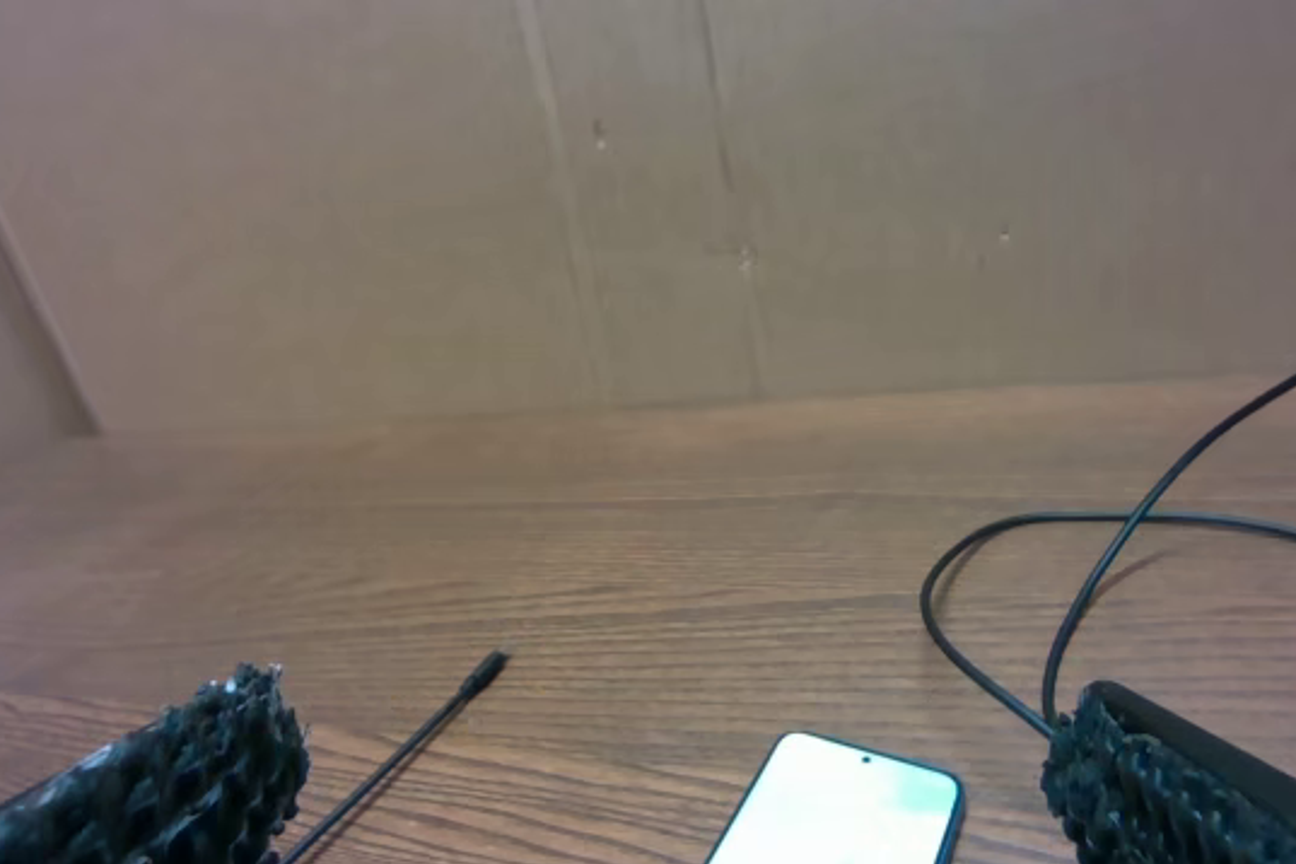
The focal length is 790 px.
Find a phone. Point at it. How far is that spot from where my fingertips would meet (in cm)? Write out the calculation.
Where the fingertips would meet: pixel (690, 719), depth ≈ 9.5 cm
Phone: pixel (848, 807), depth ≈ 27.8 cm
Ahead = object depth - fingertip depth = 27.8 - 9.5 = 18.3 cm
Right of the fingertips ≈ 5.6 cm
Down from the fingertips ≈ 9.9 cm
Total distance = sqrt(ahead^2 + right^2 + down^2) = sqrt(18.3^2 + 5.6^2 + 9.9^2) = 21.5 cm
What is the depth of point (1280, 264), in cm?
48.5
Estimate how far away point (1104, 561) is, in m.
0.370
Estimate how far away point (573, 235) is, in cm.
64.1
